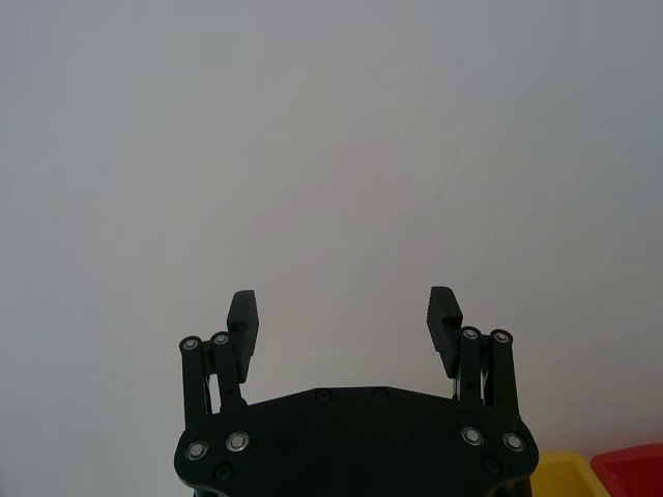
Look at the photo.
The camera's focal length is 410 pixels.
> How far does the camera sit from the spot at pixel (x=502, y=268), in centimeters?
37.1 cm
> For the spot at pixel (x=357, y=427) and the spot at pixel (x=347, y=325), whose distance to the camera is larger?
the spot at pixel (x=347, y=325)
> How far from the camera would you say the spot at pixel (x=369, y=302) is, in centimeters?
38.0 cm
> How far is the spot at pixel (x=636, y=407) away from the spot at pixel (x=424, y=28), in centimeters?
40.4 cm
> Distance of the spot at pixel (x=418, y=188) from the lens, in centimeters?
35.3 cm
